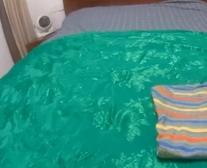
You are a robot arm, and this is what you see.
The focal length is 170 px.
[request] What's the depth of the striped garment at (195, 121) in this frame? (Unit: mm) Reply in plain English.
[reply] I'd estimate 318 mm.
[request] From where this photo was taken, how far away is the green bedspread at (93, 107)? (Unit: mm) Reply in plain English.
[reply] Close to 470 mm.
[request] What's the camera depth reading for pixel (24, 154)? (Unit: mm) Reply in plain English.
[reply] About 379 mm.
[request] I want to know how far the striped garment at (195, 121) is from the green bedspread at (93, 107). (Unit: mm) Reply in plain English.
[reply] Somewhere around 269 mm.
[request] What margin of depth does pixel (73, 21) have over pixel (33, 136)? (Unit: mm) Reply in plain English.
[reply] It's 1154 mm deeper.
[request] How far does pixel (52, 136) sit from pixel (73, 21)? (Unit: mm) Reply in plain English.
[reply] About 1393 mm, straight-line.
[request] So how far away from us is pixel (52, 136) in this picture? (Unit: mm) Reply in plain English.
[reply] I'd say 413 mm.
[request] how far is it pixel (33, 136) to pixel (24, 154)
(Unit: mm) Reply in plain English.
[reply] Around 58 mm.
